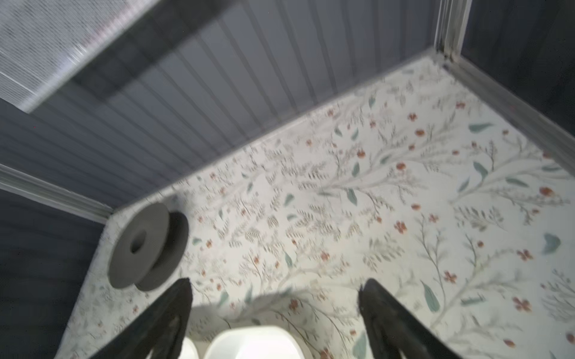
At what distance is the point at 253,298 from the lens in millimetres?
369

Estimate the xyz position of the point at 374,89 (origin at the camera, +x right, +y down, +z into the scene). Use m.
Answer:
(0.228, -0.188, 0.474)

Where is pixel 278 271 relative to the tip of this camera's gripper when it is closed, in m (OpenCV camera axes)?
(0.003, 0.116, 0.278)

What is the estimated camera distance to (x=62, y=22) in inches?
10.74

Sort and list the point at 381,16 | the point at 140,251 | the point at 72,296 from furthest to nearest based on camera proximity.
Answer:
1. the point at 72,296
2. the point at 140,251
3. the point at 381,16

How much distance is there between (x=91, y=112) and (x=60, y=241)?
0.462 metres

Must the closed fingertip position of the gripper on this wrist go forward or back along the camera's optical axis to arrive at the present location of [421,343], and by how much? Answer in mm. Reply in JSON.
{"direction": "back", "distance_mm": 36}

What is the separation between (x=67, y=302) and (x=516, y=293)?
40.95 inches

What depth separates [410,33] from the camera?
454 mm

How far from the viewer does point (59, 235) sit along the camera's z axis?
66.6cm

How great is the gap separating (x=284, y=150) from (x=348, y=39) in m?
0.271

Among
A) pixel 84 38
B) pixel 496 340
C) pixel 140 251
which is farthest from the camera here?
pixel 140 251

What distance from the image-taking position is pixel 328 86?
52.7cm

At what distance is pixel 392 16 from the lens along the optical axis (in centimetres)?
42.5

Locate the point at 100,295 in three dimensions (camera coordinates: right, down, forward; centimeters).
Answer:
(-50.5, 32.3, 57.5)

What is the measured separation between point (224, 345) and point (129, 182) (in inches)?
24.87

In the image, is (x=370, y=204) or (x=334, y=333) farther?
(x=370, y=204)

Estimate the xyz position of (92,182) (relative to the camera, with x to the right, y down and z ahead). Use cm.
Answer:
(-62.7, 2.2, 68.6)

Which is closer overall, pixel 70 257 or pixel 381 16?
pixel 381 16

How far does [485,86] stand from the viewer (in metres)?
0.372

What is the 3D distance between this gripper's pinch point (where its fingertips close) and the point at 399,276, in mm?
275

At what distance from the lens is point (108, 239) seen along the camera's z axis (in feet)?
2.289

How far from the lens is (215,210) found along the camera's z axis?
52.2cm

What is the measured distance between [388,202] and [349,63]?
13.14 inches

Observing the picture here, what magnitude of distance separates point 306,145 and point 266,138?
0.427 feet

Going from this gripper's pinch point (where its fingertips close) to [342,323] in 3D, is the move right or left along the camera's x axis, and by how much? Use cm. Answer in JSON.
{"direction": "right", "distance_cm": 9.6}
